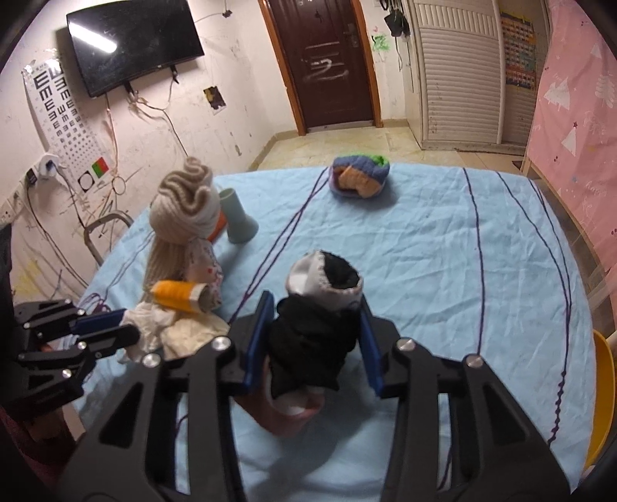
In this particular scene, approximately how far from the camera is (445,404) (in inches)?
3.58

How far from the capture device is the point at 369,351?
0.272ft

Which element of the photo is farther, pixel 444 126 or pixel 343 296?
pixel 444 126

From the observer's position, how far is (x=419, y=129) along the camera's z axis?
5.405 feet

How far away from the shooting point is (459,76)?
3.805 feet

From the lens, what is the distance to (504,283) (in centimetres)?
12.8

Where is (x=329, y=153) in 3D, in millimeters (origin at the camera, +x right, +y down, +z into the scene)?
(150, -777, 1957)

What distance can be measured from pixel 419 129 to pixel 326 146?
2.822 ft

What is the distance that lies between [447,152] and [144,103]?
2125mm

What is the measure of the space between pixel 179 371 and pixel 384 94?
99.53 inches

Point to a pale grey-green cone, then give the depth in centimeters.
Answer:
(237, 218), 21.3 centimeters

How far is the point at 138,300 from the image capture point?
0.196 m

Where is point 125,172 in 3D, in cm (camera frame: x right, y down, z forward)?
(-87.2, -33.3, 82.1)

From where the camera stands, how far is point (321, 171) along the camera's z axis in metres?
0.275

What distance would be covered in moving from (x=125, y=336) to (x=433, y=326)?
208 millimetres

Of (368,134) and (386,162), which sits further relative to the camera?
(368,134)

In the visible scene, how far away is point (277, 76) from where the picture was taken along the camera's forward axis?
194.8 centimetres

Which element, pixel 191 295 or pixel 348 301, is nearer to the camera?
pixel 348 301
